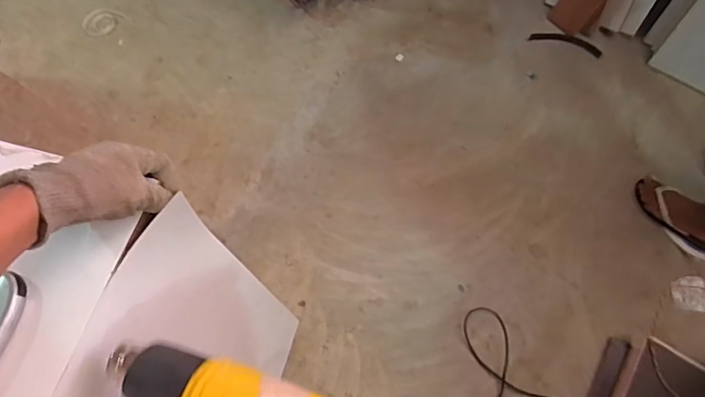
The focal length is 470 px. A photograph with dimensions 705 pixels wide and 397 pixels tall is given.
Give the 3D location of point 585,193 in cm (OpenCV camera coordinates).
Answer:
(60.4, -1.2, 123.0)

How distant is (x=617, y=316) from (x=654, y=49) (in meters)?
0.719

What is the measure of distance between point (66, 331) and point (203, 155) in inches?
42.33

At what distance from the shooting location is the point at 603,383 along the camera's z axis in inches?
42.68

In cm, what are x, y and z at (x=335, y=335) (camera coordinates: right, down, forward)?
(-4.3, 35.4, 122.7)

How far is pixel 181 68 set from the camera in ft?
5.005

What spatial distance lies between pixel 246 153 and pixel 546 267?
2.969 feet

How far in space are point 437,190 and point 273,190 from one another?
1.588 ft

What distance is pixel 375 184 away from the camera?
1.354 m

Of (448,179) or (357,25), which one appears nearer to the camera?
(448,179)

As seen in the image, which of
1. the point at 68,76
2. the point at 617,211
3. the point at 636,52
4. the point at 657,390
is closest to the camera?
the point at 657,390

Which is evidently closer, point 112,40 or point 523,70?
point 523,70

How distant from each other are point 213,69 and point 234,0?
25.9cm

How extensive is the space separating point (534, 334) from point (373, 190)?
55.9 cm

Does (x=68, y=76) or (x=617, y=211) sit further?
(x=68, y=76)

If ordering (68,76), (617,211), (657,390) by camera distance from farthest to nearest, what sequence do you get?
(68,76), (617,211), (657,390)

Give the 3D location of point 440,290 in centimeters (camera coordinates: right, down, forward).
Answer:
(23.3, 24.3, 124.9)

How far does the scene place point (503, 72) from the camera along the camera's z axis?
144.1 centimetres

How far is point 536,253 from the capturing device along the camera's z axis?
121.3 cm

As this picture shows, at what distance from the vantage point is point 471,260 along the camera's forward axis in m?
1.237

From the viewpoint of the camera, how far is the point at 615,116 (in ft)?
4.139

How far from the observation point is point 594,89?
1.330 metres

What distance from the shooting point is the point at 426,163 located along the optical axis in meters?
1.429
